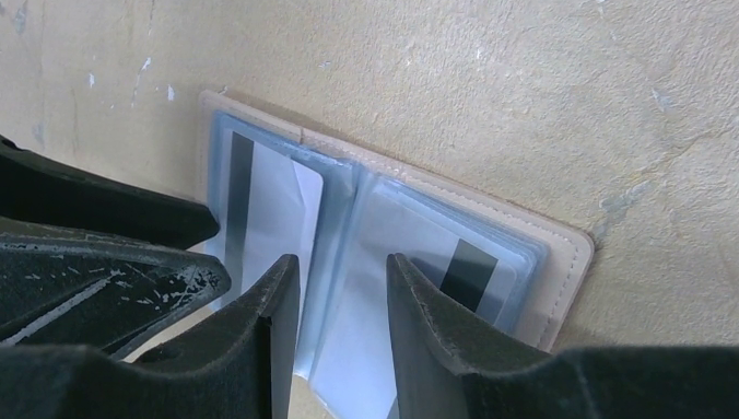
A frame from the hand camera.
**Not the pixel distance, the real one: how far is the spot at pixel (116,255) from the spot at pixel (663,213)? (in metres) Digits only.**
0.148

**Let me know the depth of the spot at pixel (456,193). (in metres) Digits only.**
0.148

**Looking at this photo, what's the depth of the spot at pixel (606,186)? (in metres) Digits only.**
0.125

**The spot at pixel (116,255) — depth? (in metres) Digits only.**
0.135

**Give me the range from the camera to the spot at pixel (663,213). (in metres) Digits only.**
0.119

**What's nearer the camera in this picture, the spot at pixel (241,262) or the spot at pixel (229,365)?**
spot at pixel (229,365)

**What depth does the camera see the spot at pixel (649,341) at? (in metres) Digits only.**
0.127

